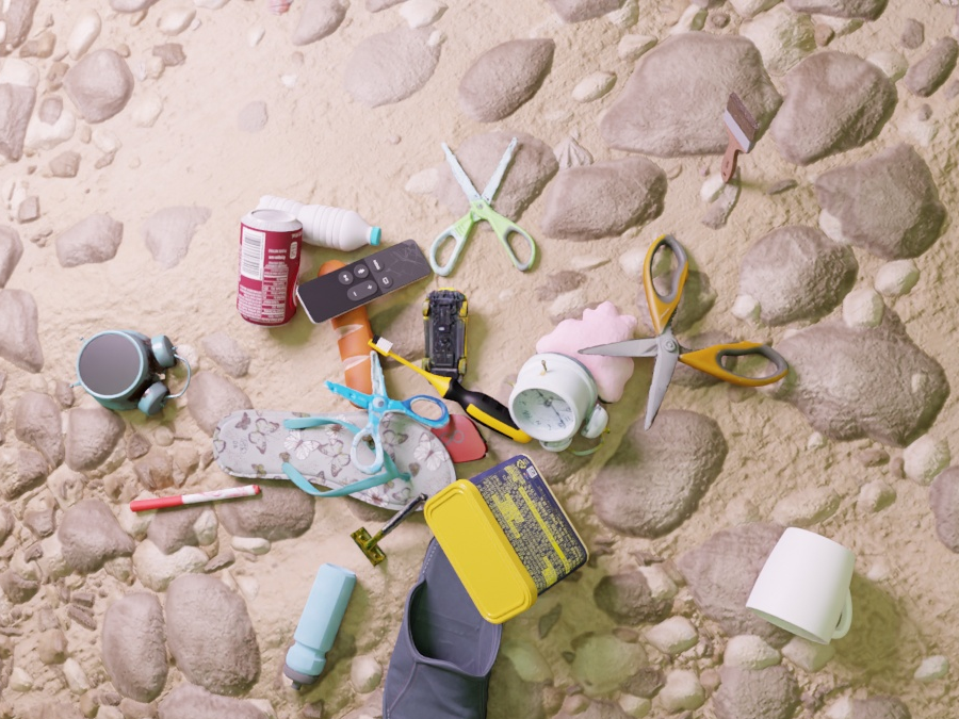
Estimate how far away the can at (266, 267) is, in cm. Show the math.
Opposite edges: (271, 209), (266, 326)
True span across the view ≈ 12.3 cm
Apparent span = √((271 − 266)² + (326 − 209)²) = 117 px
Focal length ≈ 980 px
Depth = focal length × true span / apparent span = 980 × 12.3 / 117 = 103.0 cm
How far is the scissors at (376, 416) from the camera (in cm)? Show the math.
Opposite edges: (351, 461), (443, 401)
True span across the view ≈ 11.2 cm
Apparent span = √((443 − 351)² + (461 − 401)²) = 110 px
Depth = focal length × true span / apparent span = 980 × 11.2 / 110 = 99.8 cm
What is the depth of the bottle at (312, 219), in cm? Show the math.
Opposite edges: (256, 207), (381, 232)
True span across the view ≈ 13.8 cm
Apparent span = √((381 − 256)² + (232 − 207)²) = 127 px
Depth = focal length × true span / apparent span = 980 × 13.8 / 127 = 106.5 cm
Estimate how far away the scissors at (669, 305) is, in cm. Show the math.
Opposite edges: (653, 241), (780, 381)
True span across the view ≈ 19.2 cm
Apparent span = √((780 − 653)² + (381 − 241)²) = 189 px
Depth = focal length × true span / apparent span = 980 × 19.2 / 189 = 99.6 cm
